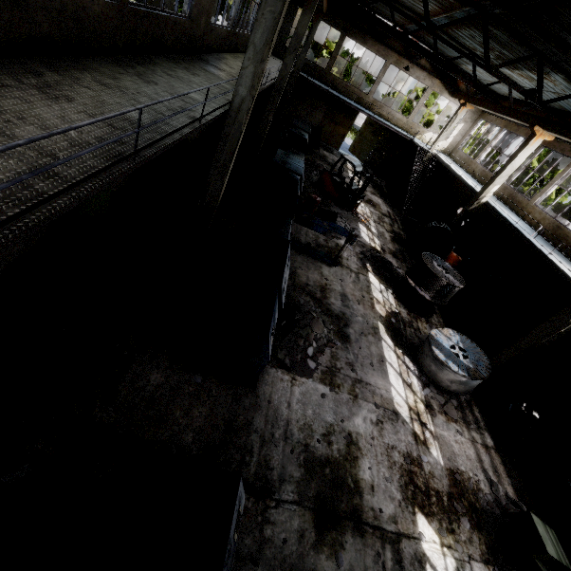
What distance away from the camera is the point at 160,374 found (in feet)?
20.6

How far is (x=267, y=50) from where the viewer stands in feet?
21.7

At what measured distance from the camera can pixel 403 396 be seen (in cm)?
891

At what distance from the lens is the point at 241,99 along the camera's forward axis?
717 cm

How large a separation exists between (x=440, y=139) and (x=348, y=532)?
88.2ft

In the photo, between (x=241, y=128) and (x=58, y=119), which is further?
(x=241, y=128)

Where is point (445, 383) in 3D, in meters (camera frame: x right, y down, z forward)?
(5.05, 3.10, 9.62)

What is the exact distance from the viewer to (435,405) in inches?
363

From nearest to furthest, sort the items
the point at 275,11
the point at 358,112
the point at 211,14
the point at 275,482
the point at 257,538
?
the point at 257,538 < the point at 275,482 < the point at 275,11 < the point at 211,14 < the point at 358,112

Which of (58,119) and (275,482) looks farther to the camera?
(275,482)

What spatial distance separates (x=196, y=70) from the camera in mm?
8905

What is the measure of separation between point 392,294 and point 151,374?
1012cm

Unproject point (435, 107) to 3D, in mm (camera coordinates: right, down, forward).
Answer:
(22513, -26591, 45226)

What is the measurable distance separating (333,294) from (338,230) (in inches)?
94.9

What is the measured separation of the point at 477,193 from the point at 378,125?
14505 mm

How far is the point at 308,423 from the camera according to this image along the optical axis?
694 cm

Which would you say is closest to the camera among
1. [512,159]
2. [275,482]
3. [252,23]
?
[275,482]

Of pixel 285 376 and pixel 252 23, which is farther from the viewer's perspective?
pixel 252 23

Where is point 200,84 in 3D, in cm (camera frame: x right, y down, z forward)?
(-223, -527, 793)

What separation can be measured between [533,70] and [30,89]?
20.2 m

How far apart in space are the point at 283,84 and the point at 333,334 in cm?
1231

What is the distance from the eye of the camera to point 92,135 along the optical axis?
384 centimetres

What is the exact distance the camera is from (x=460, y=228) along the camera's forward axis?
22044 mm
